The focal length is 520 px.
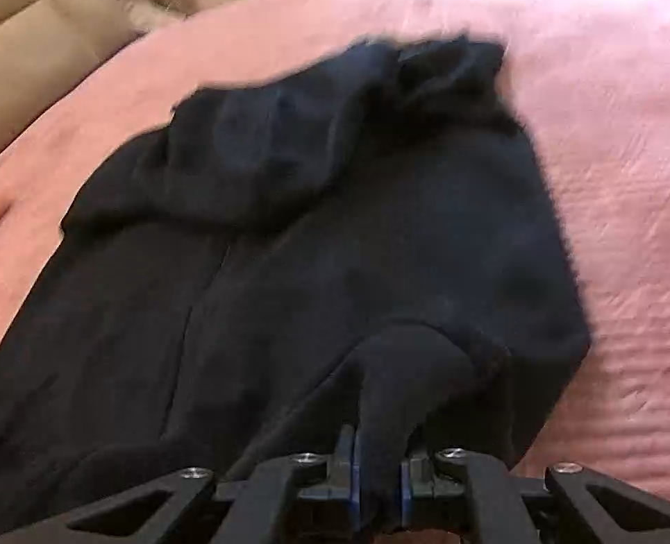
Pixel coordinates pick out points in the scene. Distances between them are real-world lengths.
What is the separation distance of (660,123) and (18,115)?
149.7 centimetres

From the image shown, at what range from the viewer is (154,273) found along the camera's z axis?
39.1 cm

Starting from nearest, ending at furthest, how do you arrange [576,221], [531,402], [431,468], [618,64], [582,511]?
[582,511] → [431,468] → [531,402] → [576,221] → [618,64]

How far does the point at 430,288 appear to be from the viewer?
0.800ft

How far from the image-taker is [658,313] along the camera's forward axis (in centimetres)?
22.4

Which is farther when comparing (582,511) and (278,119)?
(278,119)

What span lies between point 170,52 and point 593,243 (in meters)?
1.22

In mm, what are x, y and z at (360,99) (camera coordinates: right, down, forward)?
(19, -142, 406)

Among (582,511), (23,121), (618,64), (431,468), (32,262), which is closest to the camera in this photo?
(582,511)

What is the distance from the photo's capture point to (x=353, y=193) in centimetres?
37.2

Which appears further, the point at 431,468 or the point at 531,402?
the point at 531,402

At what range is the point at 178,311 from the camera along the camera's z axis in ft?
1.04

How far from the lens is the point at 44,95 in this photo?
4.301ft

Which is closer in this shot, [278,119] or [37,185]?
[278,119]

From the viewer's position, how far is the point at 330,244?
0.33m

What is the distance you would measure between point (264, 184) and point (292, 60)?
440mm

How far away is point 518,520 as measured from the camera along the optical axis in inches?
2.64

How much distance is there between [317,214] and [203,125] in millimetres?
210

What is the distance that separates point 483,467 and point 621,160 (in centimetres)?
31.9

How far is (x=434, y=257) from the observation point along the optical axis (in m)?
0.26

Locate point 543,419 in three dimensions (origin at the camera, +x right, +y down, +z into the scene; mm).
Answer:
(83, 58, 186)

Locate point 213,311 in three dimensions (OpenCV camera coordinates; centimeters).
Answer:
(-6.9, 2.2, 28.6)

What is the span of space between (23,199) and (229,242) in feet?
1.93
